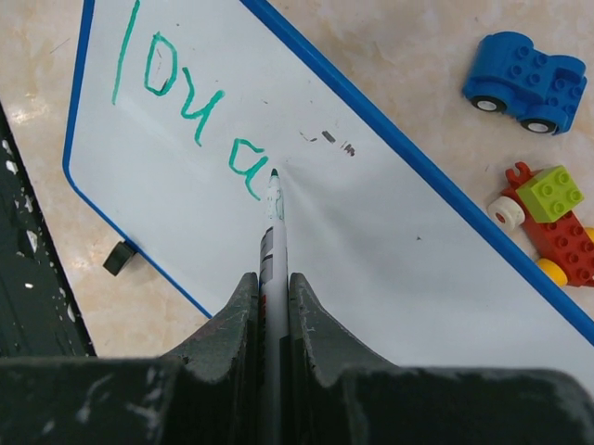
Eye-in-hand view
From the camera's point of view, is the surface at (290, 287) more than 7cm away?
yes
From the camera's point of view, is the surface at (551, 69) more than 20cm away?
yes
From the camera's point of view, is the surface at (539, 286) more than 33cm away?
no
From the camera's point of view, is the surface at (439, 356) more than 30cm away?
no
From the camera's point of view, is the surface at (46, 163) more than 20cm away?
yes
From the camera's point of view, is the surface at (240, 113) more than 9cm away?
yes
